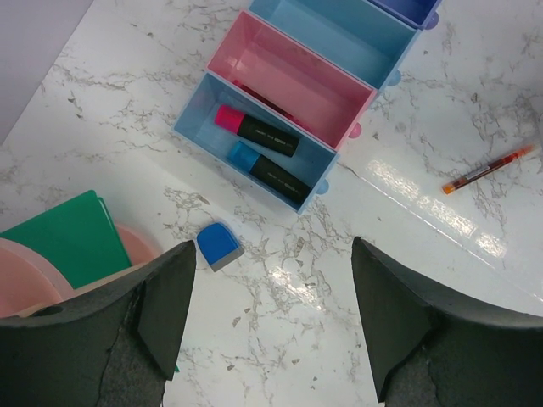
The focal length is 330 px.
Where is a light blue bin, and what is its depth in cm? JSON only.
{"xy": [314, 160], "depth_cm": 41.2}
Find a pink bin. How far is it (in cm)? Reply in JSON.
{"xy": [323, 101], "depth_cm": 41.1}
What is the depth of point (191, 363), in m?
0.435
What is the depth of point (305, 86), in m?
0.412
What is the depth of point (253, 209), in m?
0.425
